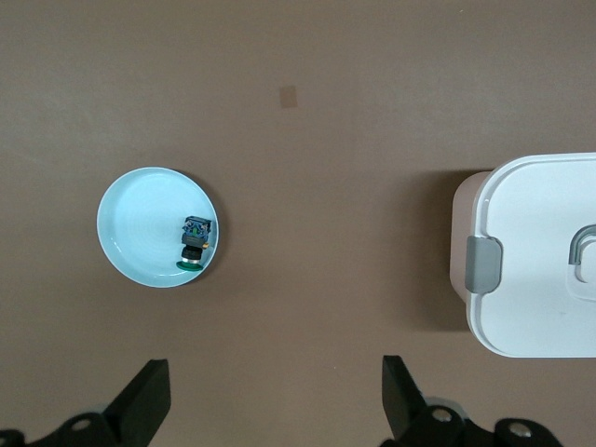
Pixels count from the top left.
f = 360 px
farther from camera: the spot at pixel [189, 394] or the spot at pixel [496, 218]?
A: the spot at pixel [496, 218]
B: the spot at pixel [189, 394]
B: the spot at pixel [189, 394]

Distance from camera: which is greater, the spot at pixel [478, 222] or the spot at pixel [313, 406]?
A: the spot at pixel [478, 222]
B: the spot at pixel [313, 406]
B: the spot at pixel [313, 406]

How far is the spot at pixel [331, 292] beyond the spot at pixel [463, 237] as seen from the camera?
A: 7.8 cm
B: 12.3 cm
B: 12.3 cm

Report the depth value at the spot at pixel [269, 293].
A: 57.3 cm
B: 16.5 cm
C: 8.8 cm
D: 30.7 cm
A: 57.3 cm

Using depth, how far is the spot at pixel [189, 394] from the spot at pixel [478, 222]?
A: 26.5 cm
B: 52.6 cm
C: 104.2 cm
B: 52.6 cm

